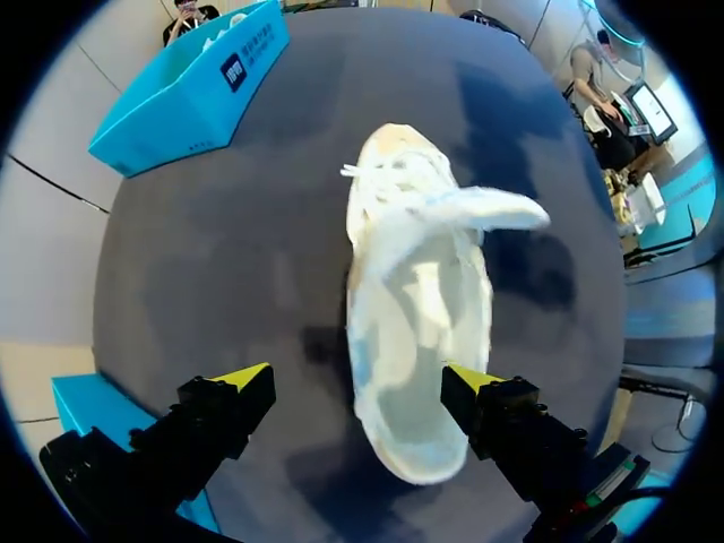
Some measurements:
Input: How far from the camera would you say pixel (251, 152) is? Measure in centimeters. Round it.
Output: In camera coordinates, pixel (251, 152) has a depth of 26 centimeters.
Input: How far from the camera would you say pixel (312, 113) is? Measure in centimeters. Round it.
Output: In camera coordinates, pixel (312, 113) has a depth of 27 centimeters.
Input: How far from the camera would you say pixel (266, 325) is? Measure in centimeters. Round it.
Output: In camera coordinates, pixel (266, 325) has a depth of 22 centimeters.
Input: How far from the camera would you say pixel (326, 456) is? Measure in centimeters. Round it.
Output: In camera coordinates, pixel (326, 456) has a depth of 20 centimeters.
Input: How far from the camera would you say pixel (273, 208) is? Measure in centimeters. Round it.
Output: In camera coordinates, pixel (273, 208) has a depth of 25 centimeters.
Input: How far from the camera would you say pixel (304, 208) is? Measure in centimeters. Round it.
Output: In camera coordinates, pixel (304, 208) has a depth of 24 centimeters.
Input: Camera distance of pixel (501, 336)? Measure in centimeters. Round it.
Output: In this image, the depth of pixel (501, 336) is roughly 21 centimeters.
